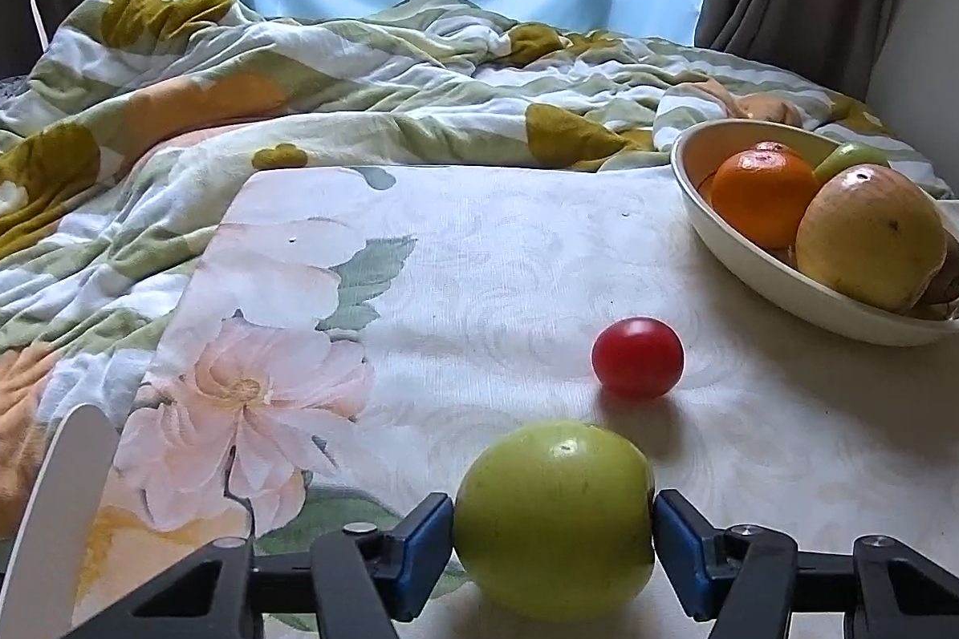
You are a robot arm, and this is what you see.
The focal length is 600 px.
**Before the grasp: does the green apple at pixel column 551, row 531 fit within a 65 mm grip aperture?**
Yes

**Pick the farther one: the orange at pixel column 761, row 192 or the green apple at pixel column 551, row 531. Reply in plain English.**
Measured from the camera, the farther of the orange at pixel column 761, row 192 and the green apple at pixel column 551, row 531 is the orange.

**What distance separates the bowl from the camera? Reply in plain English.**
Along the camera's viewing axis, the bowl is 318 mm out.

